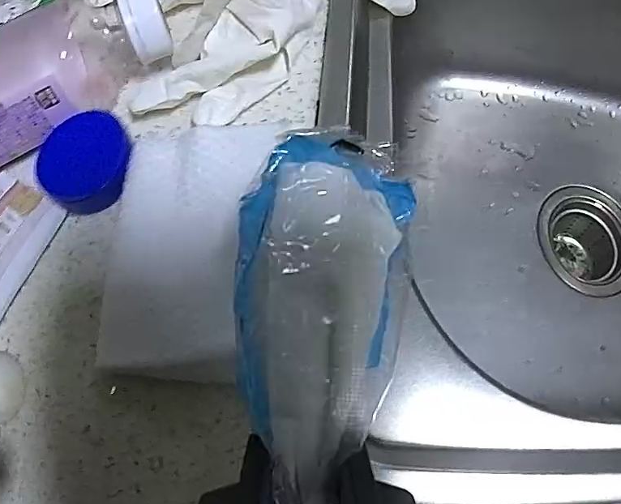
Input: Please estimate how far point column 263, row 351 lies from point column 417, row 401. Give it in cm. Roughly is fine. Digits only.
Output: 8
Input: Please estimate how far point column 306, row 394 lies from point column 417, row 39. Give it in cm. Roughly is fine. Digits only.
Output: 36
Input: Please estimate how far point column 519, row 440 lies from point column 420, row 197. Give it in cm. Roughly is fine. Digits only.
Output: 27
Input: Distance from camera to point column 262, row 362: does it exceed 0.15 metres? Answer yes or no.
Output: No
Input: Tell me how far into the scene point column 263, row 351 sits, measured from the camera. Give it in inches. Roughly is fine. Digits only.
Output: 4
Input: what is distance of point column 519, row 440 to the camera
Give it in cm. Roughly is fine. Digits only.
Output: 15
